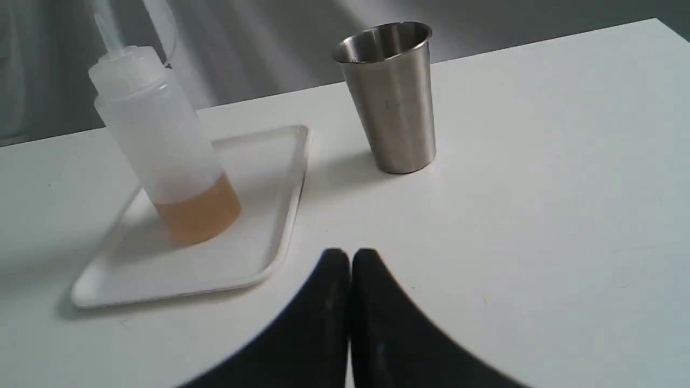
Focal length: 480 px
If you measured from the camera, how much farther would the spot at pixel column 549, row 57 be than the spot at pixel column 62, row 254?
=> Close to 0.111 metres.
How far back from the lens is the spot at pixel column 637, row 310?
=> That's 0.291 metres.
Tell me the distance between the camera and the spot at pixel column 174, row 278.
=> Around 0.412 metres.
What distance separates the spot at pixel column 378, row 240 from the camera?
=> 0.396 metres.
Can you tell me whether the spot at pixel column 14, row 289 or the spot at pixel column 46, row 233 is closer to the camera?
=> Should be the spot at pixel column 14, row 289.
